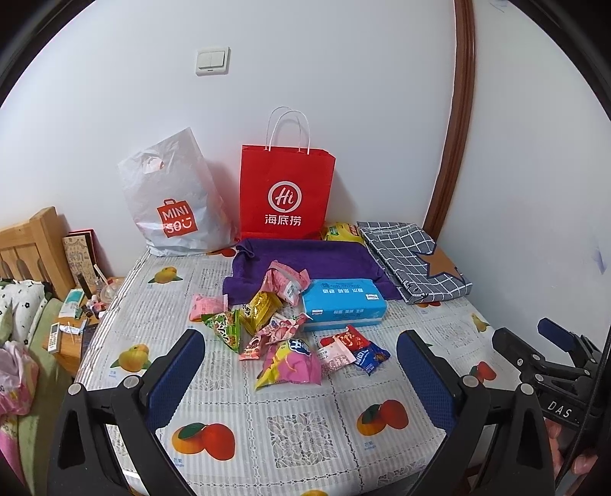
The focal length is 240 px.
Need depth of the folded checked cloth @ x=417, y=259 from the camera. Answer in centimeters. No need to be exact. Answer: 65 cm
What's the camera's distance to the red packet @ x=346, y=338 in centimeters? No need to be exact. Answer: 37 cm
What's the straight distance from the pale pink packet @ x=335, y=354 over to the table @ x=305, y=431 in centimeters? No need to be exact. Answer: 13 cm
How far does the gold packet @ x=262, y=306 lie from the point of view of this shot in centimeters? No need to be exact. Answer: 39 cm
The purple towel @ x=305, y=259 is how far from the camera in centimeters? No need to be exact. Answer: 61 cm
In the actual world, the white plastic bag @ x=176, y=201 is how far from the blue tissue pack @ x=343, y=305 in centimeters? No need to be exact. Answer: 44 cm
From the folded checked cloth @ x=417, y=259, how far is the purple towel @ x=305, y=259 in centimeters? No need to be exact. Answer: 34 cm
